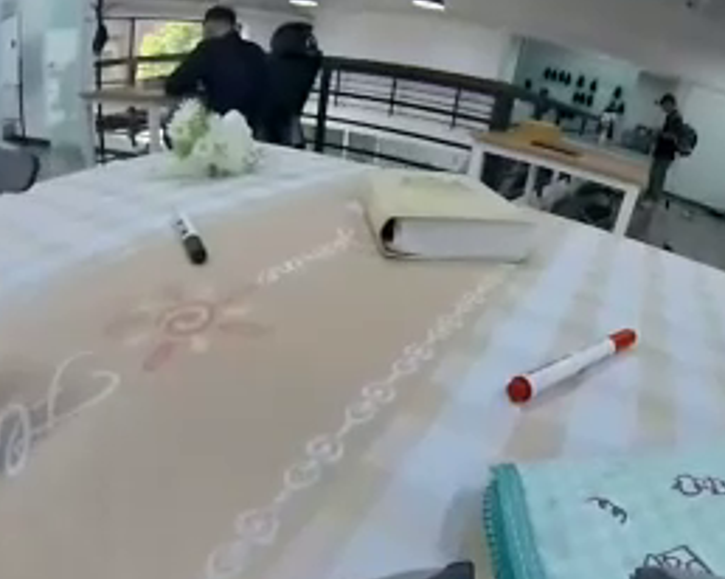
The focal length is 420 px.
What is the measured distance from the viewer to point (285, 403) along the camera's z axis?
244 millimetres

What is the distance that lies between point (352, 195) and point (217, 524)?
20.73 inches

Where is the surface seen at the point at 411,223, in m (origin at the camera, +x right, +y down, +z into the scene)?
(0.045, -0.064, 0.423)

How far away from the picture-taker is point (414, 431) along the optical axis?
0.22 meters

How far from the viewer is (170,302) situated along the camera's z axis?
0.35 m

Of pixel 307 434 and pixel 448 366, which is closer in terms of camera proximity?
pixel 307 434

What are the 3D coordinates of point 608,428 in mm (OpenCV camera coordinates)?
(141, 83, 213)

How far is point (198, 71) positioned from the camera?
8.175 ft

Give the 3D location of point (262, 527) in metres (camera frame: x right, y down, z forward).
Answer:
(-0.048, 0.096, 0.173)

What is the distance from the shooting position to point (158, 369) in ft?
0.90

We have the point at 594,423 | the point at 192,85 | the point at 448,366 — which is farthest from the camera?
the point at 192,85

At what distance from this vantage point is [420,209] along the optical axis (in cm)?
44.4

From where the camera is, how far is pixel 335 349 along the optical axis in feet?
0.96

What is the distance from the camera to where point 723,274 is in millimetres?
501

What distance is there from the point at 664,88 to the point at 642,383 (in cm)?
539.9

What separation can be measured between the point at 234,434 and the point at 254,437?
1.1cm

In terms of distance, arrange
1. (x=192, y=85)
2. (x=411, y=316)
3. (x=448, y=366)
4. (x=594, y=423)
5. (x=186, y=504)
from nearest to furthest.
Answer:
(x=186, y=504)
(x=594, y=423)
(x=448, y=366)
(x=411, y=316)
(x=192, y=85)

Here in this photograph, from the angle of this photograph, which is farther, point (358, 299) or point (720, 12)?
point (720, 12)

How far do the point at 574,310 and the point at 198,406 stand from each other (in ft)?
1.01

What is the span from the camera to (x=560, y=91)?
449.9cm

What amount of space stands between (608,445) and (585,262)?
32.8cm

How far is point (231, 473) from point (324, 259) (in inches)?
10.01

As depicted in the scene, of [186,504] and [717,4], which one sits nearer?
[186,504]
